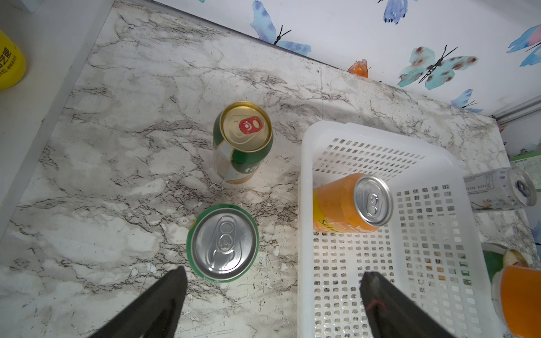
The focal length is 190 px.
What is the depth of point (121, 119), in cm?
26.4
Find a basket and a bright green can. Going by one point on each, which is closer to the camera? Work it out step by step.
Basket: at (425, 252), depth ≈ 29.7 cm
Bright green can: at (243, 127), depth ≈ 19.1 cm
Comparison: 19.1 < 29.7
Closer to the camera: bright green can
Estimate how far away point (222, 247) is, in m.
0.157
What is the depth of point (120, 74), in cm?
27.8
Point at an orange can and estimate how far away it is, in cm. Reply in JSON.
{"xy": [354, 201], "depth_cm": 19.6}
